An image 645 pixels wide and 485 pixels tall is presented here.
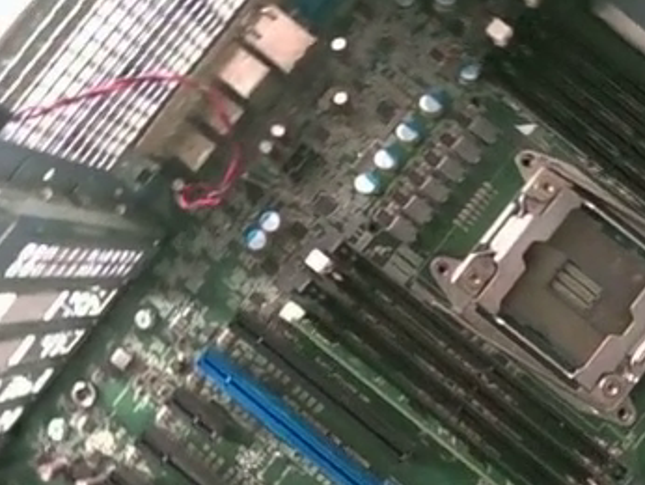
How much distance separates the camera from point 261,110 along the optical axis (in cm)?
31.1

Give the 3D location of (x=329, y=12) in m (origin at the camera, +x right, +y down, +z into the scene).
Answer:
(0.003, -0.096, 0.311)

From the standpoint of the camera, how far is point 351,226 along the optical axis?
306 millimetres

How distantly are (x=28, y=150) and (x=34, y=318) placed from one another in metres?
0.064

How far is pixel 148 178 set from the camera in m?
0.296

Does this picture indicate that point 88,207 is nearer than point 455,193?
Yes

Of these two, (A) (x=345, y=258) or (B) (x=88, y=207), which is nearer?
(B) (x=88, y=207)

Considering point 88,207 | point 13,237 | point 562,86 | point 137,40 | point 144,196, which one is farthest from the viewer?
point 144,196

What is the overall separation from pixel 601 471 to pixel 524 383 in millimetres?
47

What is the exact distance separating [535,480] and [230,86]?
0.196m

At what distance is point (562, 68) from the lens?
0.958 feet

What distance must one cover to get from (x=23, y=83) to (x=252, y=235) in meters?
0.121

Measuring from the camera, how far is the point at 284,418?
11.65 inches

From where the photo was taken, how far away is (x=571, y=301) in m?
0.287

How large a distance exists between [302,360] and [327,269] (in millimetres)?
39

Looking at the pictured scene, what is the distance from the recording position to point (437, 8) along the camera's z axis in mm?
304

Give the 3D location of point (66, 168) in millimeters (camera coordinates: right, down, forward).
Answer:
(-84, -24, 257)

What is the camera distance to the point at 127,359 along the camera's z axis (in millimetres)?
317

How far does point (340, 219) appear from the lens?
0.307m

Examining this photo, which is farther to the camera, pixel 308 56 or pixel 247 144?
pixel 247 144

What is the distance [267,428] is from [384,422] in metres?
0.049

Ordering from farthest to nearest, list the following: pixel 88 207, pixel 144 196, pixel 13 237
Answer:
pixel 144 196
pixel 88 207
pixel 13 237

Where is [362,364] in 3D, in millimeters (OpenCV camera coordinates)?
(16, 48, 289)
